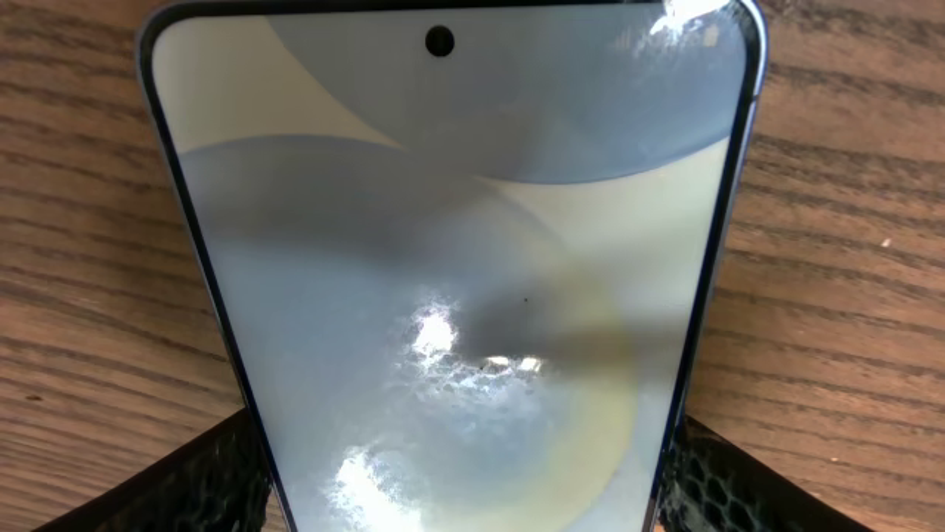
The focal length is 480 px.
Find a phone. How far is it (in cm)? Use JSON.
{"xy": [454, 163], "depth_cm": 6.3}
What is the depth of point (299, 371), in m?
0.079
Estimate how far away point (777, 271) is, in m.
0.078
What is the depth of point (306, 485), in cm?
9.2
